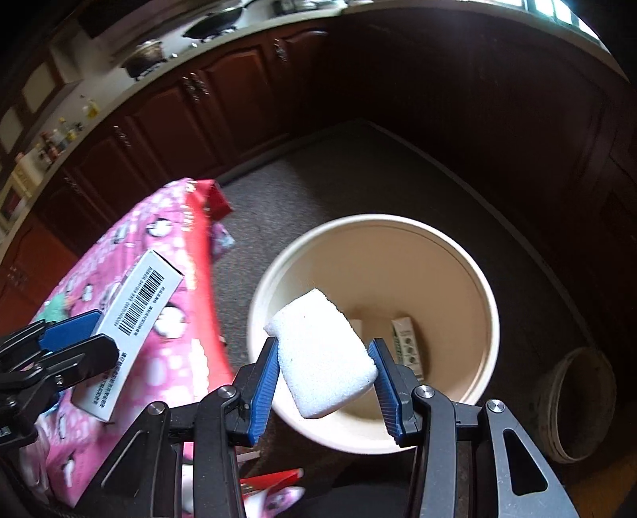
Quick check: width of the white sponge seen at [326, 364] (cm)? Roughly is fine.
Somewhere near 4 cm.

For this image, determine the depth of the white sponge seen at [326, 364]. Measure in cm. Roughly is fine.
The depth is 10 cm.

